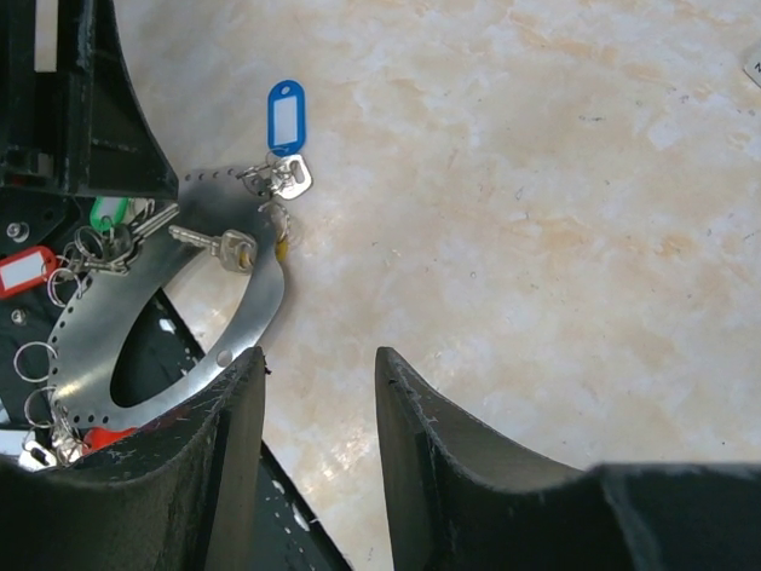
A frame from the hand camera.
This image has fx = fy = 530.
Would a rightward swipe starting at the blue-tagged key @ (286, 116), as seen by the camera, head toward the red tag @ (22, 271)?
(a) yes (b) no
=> (b) no
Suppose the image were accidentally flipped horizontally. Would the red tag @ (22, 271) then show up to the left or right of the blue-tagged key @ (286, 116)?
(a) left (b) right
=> (b) right
